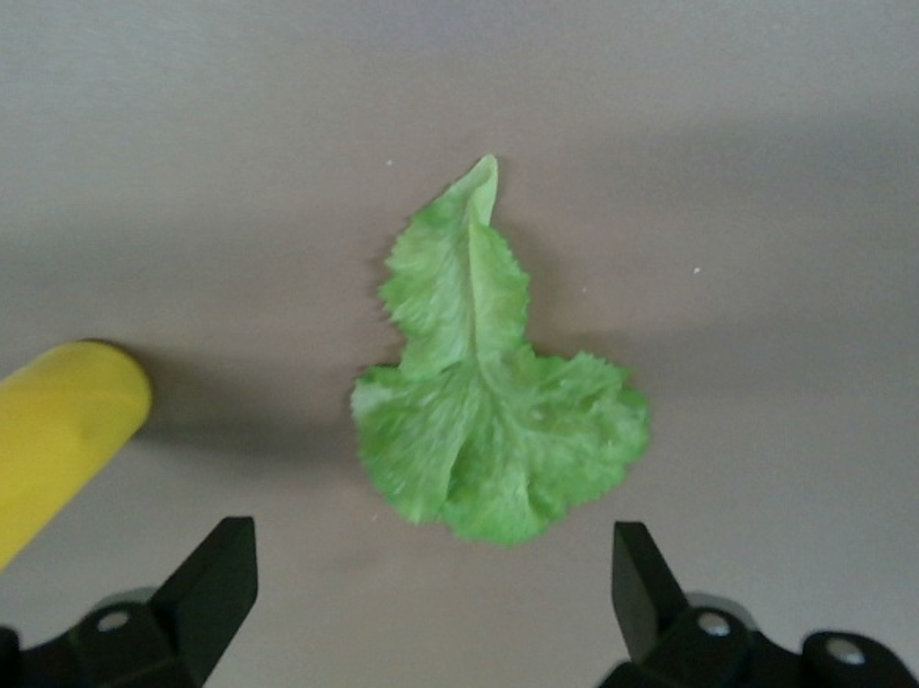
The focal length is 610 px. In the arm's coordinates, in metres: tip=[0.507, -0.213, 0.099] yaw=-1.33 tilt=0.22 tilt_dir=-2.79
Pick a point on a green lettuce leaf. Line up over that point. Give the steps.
Green lettuce leaf: pixel (487, 435)
Spot straight below the gripper: (445, 386)
Offset right in the picture ≈ 0.017 m
Offset up in the picture ≈ -0.024 m
Picture right, in the arm's axes = (cos(yaw), sin(yaw)) = (cos(-1.33), sin(-1.33)) = (0.238, -0.971)
Picture up, in the arm's axes = (-sin(yaw), cos(yaw)) = (0.971, 0.238)
Move = offset right × picture right + offset up × picture up = 0.017 × (0.238, -0.971) + (-0.024) × (0.971, 0.238) = (-0.019, -0.022) m
Target = tip + move = (0.507, -0.213) + (-0.019, -0.022) = (0.488, -0.235) m
Length of the move = √((-0.019)² + (-0.022)²) = 0.029 m
Lined up before the move (within 0.02 m)? 0.029 ≥ 0.02, so no
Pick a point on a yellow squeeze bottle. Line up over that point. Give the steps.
Yellow squeeze bottle: pixel (52, 421)
Spot straight below the gripper: (445, 386)
Offset right in the picture ≈ -0.133 m
Offset up in the picture ≈ 0.010 m, after correcting for the viewing angle (in raw pixels, the point is below the landing spot)
Picture right, in the arm's axes = (cos(yaw), sin(yaw)) = (cos(-1.33), sin(-1.33)) = (0.238, -0.971)
Picture up, in the arm's axes = (-sin(yaw), cos(yaw)) = (0.971, 0.238)
Move = offset right × picture right + offset up × picture up = -0.133 × (0.238, -0.971) + 0.010 × (0.971, 0.238) = (-0.022, 0.132) m
Target = tip + move = (0.507, -0.213) + (-0.022, 0.132) = (0.485, -0.081) m
Length of the move = √((-0.022)² + 0.132²) = 0.134 m
Lined up before the move (within 0.02 m)? 0.134 ≥ 0.02, so no
